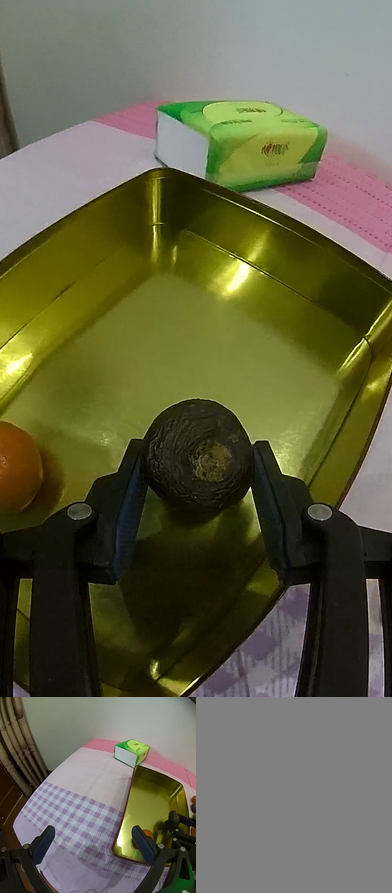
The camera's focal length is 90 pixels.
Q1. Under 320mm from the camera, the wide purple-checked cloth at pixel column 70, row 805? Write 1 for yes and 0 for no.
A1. 1

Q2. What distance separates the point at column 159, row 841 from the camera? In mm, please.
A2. 162mm

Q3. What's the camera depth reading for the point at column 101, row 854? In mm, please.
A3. 159mm

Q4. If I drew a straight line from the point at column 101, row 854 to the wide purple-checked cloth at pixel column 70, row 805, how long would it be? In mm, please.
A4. 137mm

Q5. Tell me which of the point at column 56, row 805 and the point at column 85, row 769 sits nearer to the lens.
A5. the point at column 56, row 805

